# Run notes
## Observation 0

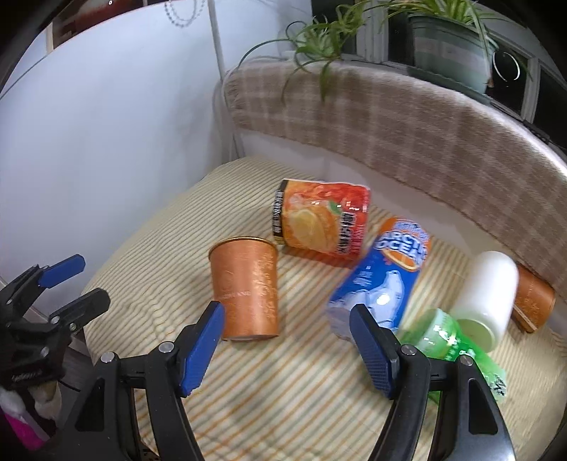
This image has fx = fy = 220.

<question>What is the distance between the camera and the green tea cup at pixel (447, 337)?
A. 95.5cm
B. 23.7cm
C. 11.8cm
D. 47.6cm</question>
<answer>C</answer>
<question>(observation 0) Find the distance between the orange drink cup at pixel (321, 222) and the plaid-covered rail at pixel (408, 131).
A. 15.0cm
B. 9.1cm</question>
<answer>A</answer>
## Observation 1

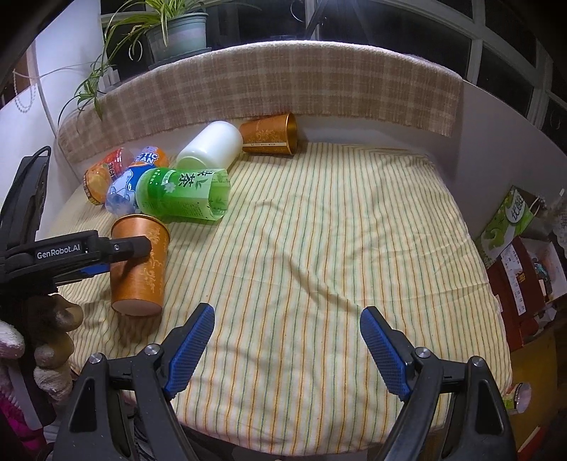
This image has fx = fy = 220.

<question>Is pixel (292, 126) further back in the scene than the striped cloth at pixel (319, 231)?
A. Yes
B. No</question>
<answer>A</answer>
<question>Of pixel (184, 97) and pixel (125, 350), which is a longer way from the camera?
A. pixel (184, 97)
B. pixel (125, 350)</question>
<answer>A</answer>
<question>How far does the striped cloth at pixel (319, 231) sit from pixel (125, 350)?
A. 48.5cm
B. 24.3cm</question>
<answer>B</answer>
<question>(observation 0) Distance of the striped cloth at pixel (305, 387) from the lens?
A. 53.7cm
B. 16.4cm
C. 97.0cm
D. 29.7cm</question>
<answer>B</answer>
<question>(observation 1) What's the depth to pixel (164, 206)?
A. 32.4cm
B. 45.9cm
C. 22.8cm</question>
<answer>C</answer>
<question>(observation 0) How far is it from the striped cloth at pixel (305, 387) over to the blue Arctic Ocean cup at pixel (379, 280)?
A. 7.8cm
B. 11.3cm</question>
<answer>B</answer>
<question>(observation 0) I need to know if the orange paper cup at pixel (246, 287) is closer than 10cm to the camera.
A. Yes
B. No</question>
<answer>B</answer>
